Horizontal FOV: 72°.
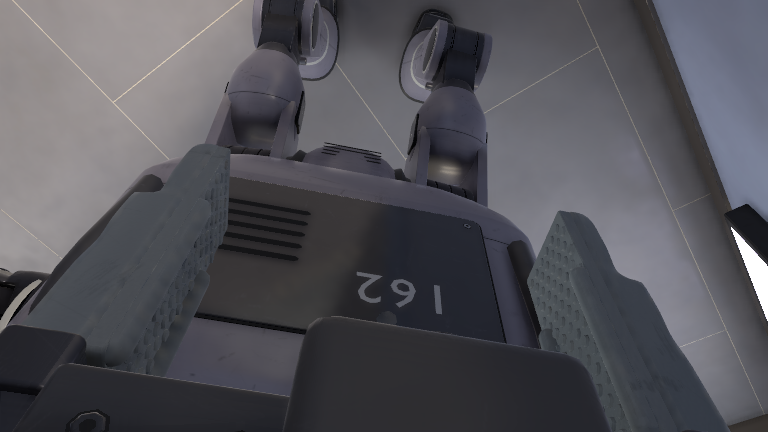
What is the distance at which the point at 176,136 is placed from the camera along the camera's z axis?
1.54 meters

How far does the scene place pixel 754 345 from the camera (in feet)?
6.32

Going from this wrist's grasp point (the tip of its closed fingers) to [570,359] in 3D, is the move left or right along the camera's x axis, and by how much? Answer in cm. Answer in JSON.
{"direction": "right", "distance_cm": 1.9}

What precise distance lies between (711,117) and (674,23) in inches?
9.96

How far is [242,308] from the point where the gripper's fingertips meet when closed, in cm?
16.8

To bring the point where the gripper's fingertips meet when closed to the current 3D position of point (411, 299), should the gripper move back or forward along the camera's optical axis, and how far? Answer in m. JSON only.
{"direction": "forward", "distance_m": 0.170}

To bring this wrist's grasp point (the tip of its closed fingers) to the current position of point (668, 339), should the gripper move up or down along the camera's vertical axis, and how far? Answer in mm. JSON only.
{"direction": "down", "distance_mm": 26}

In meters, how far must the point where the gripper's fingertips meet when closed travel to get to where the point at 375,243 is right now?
0.21

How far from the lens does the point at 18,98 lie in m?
1.49

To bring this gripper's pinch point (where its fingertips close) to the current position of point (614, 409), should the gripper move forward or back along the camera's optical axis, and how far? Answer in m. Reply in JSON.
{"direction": "back", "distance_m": 0.051}

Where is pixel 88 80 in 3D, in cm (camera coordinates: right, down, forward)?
(-81.5, -37.3, 145.4)

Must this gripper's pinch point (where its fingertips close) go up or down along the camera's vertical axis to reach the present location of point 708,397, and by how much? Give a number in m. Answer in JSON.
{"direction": "down", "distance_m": 0.034}

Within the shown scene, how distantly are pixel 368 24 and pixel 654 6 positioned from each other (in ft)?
2.22

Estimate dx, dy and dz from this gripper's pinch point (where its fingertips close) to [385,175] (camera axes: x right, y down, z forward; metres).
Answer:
(0.000, -0.054, 0.540)

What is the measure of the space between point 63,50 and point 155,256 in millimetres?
1603

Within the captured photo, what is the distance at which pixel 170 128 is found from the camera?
1525 millimetres

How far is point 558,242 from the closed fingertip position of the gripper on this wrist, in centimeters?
4.9

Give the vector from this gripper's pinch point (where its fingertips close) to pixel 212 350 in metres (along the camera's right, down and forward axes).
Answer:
(-0.090, 0.068, 0.112)

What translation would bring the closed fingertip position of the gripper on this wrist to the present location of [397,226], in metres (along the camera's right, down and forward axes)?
(0.009, 0.007, 0.236)

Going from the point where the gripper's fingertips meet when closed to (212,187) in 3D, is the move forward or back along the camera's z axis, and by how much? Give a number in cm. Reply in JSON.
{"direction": "back", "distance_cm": 2.4}
